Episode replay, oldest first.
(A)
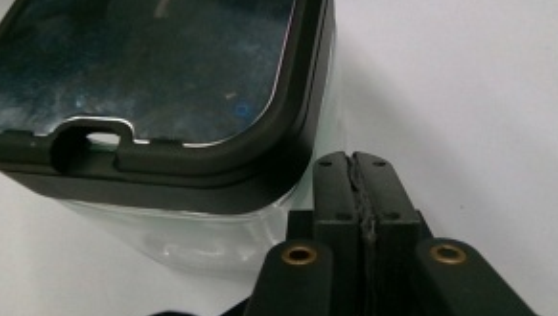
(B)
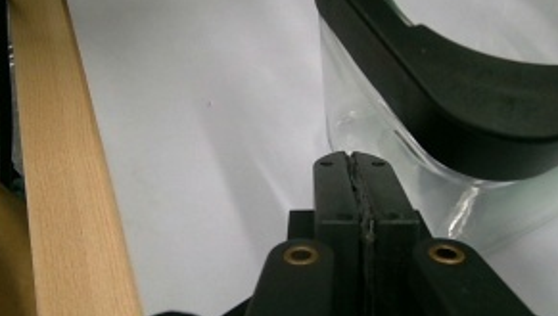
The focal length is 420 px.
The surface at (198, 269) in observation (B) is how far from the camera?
14.6 cm
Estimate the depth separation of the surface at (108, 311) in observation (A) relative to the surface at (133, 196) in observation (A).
6.2 cm
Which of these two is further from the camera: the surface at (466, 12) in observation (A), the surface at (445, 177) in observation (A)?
The surface at (466, 12) in observation (A)
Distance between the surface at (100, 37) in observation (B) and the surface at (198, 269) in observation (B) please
12.9 cm
